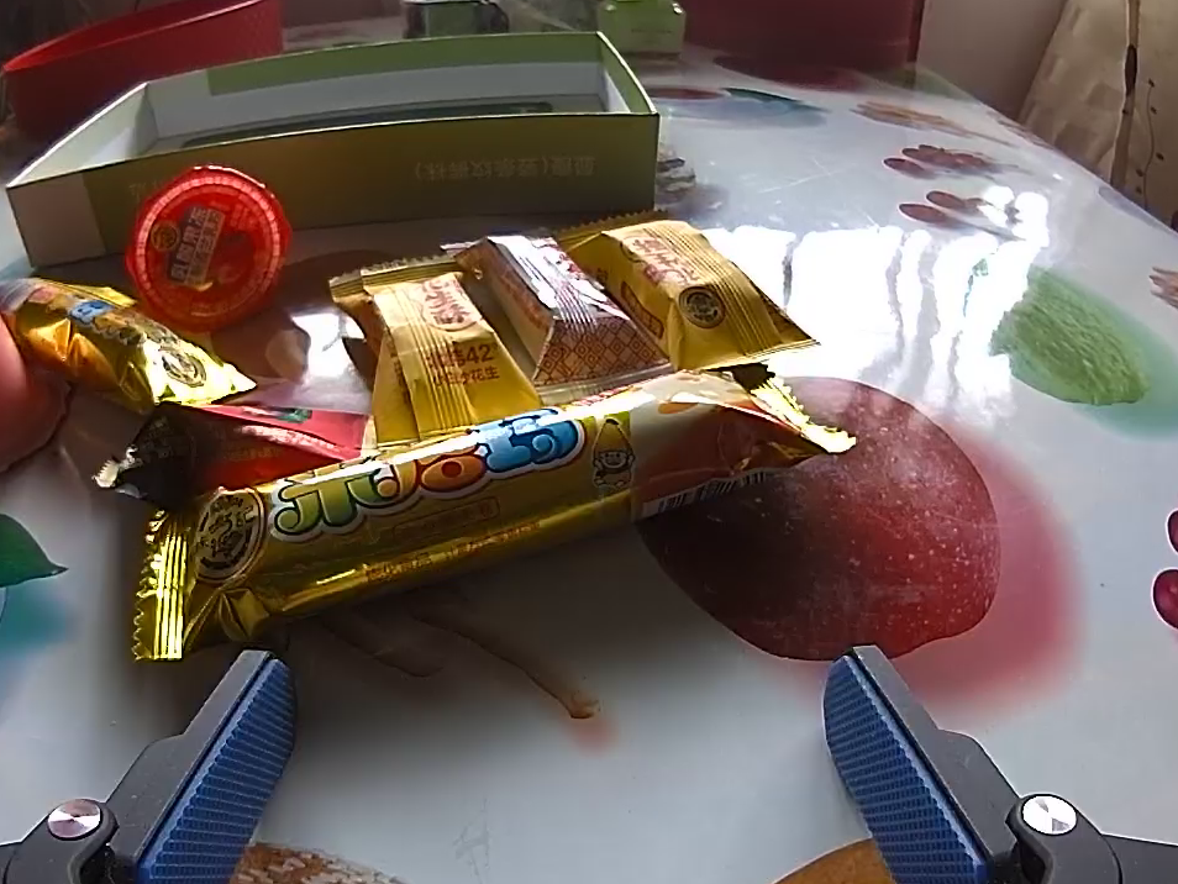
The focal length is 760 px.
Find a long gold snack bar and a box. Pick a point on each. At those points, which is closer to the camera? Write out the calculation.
Long gold snack bar: pixel (240, 563), depth ≈ 11.9 cm
Box: pixel (514, 124), depth ≈ 23.1 cm
Compare the depths: 11.9 < 23.1
Answer: long gold snack bar
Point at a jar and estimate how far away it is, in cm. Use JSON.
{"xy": [438, 0], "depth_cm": 39.1}
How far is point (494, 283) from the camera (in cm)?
19.7
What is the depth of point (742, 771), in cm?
11.1
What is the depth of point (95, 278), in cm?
23.5
